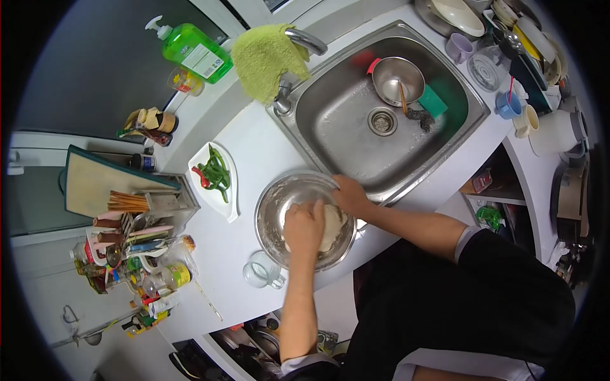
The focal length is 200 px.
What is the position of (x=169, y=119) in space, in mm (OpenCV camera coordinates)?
(-421, -221, 460)

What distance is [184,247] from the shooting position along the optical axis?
2.073 ft

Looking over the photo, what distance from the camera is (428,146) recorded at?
616 millimetres

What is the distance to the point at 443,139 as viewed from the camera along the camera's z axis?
0.60m

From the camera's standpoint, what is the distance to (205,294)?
2.100ft

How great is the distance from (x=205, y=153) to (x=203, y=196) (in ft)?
0.48

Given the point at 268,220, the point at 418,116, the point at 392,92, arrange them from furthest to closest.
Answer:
the point at 392,92 → the point at 418,116 → the point at 268,220

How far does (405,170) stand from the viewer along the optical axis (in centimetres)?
64.5

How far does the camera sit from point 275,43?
21.6cm

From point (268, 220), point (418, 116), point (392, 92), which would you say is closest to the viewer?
point (268, 220)

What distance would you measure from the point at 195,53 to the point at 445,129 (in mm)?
849

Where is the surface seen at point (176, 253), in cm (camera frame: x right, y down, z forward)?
(-51.7, 24.3, 62.2)

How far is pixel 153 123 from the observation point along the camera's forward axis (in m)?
0.40

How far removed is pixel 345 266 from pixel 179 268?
614 millimetres

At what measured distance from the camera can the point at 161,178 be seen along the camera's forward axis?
20.74 inches

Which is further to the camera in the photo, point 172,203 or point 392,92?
point 392,92

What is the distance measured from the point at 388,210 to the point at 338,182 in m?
0.12

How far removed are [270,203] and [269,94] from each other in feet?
0.91

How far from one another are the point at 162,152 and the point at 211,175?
21.0cm

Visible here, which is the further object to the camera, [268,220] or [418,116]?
[418,116]

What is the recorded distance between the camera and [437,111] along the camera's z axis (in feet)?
1.93

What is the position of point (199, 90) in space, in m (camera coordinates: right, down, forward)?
(-0.329, -0.311, 0.473)
